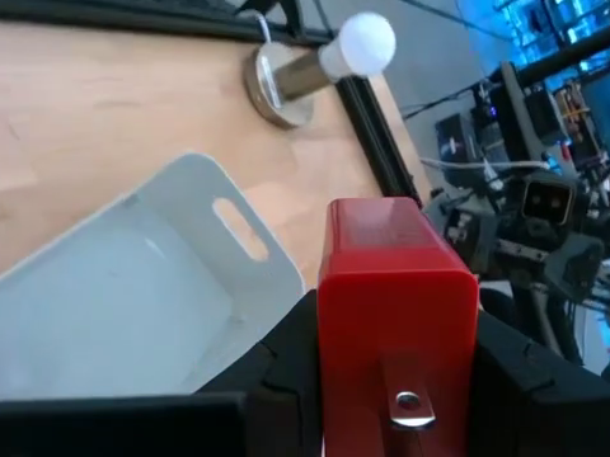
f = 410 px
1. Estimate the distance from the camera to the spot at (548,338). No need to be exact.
80 cm
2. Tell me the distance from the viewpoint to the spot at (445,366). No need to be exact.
7 cm
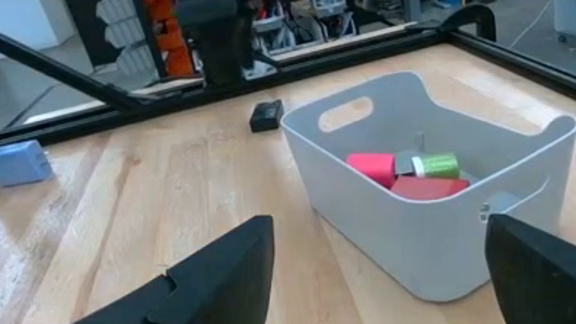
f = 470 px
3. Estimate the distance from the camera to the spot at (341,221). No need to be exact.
35 cm
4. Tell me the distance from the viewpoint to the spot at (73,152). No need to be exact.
68 cm
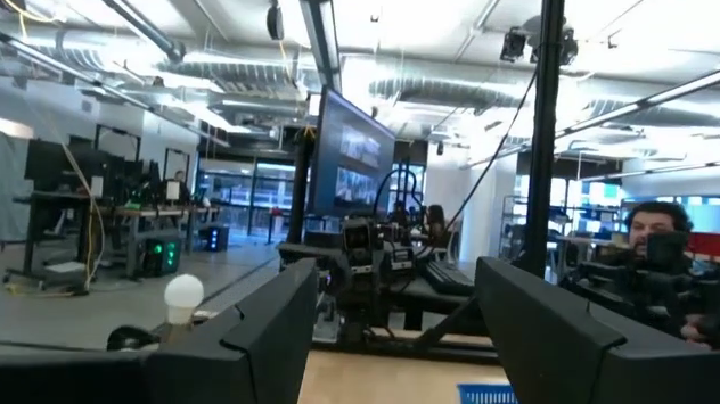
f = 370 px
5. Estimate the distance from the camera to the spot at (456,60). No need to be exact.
447 cm
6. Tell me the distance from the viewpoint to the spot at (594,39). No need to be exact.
378 cm
